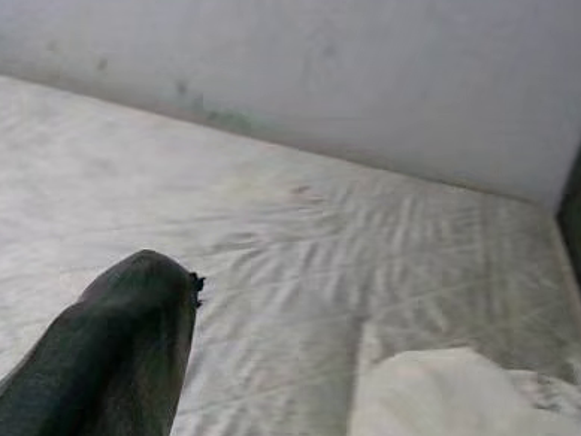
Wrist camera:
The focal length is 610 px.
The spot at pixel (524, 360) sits 77.0 centimeters from the camera.
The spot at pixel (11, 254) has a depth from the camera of 83.7 centimeters.
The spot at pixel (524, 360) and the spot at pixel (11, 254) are 69.4 centimeters apart.
